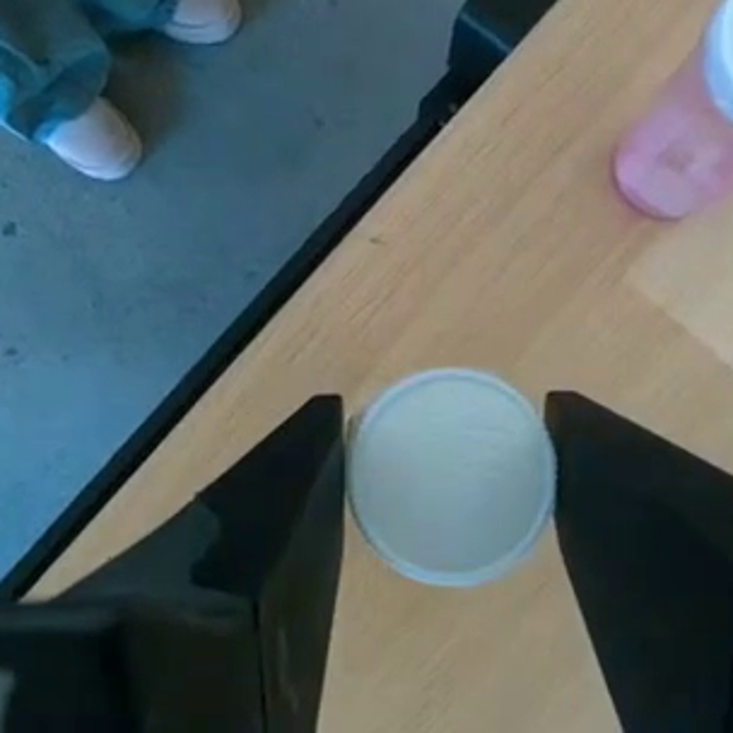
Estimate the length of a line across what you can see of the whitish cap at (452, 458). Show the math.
Real size ≈ 2.5 cm
Edges: (452, 370), (452, 587)
Size in the image = 587 - 370 = 217 px
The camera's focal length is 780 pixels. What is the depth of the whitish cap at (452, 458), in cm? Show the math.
Depth = focal length · real size / size in the image = 780 · 2.5 / 217 = 9.0 cm
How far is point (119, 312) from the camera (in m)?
1.078
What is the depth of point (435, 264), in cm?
16.0
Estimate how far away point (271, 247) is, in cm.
107.9
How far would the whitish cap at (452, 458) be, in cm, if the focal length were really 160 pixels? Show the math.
Depth = focal length · real size / size in the image = 160 · 2.5 / 217 = 1.8 cm
